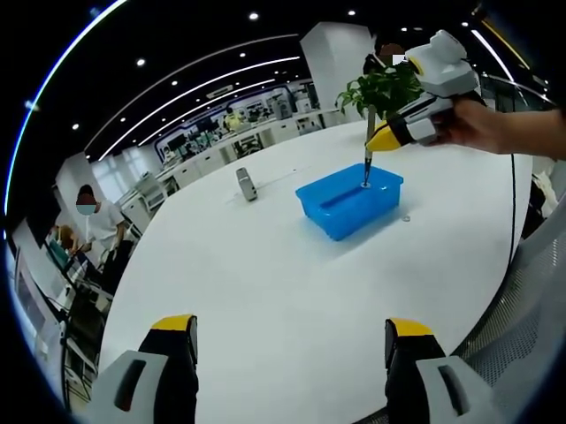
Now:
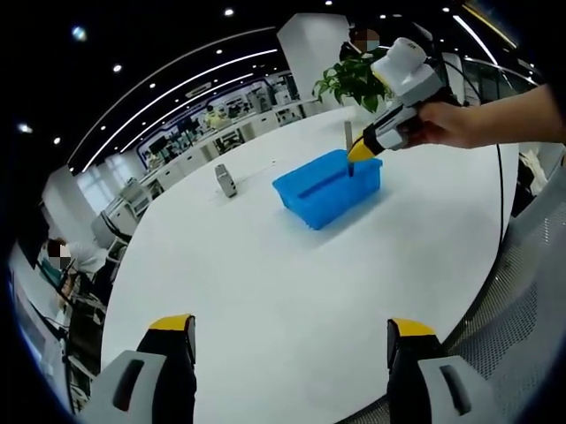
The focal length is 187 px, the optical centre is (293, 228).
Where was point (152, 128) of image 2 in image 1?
[171, 125]
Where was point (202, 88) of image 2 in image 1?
[223, 90]
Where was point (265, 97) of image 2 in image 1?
[286, 104]
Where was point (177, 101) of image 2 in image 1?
[198, 100]
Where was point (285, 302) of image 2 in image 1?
[301, 310]
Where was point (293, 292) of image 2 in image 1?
[310, 301]
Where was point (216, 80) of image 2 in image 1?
[237, 83]
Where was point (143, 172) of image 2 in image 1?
[160, 168]
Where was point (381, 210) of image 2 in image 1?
[400, 226]
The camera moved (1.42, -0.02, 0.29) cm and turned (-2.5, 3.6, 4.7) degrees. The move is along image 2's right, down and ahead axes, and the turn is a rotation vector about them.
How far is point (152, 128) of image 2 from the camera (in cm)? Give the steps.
Same point in image 1: (171, 125)
Lens distortion: too large to triangulate
Estimated depth ≈ 368.1 cm
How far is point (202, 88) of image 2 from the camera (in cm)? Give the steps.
Same point in image 1: (223, 90)
Lens distortion: too large to triangulate
Estimated depth ≈ 363.7 cm
